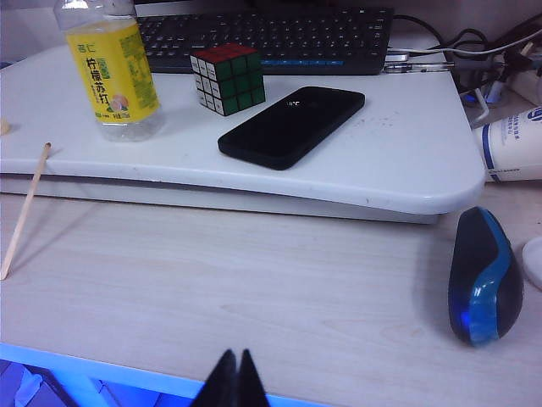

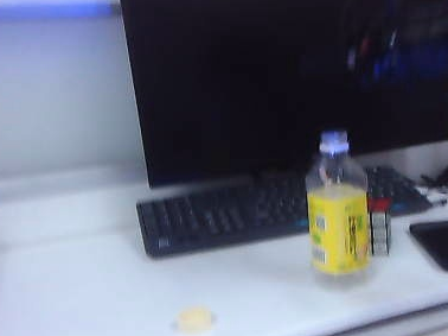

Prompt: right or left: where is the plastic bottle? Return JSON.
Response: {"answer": "right"}

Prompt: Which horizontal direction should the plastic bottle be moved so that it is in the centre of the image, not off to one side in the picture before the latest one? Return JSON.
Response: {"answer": "right"}

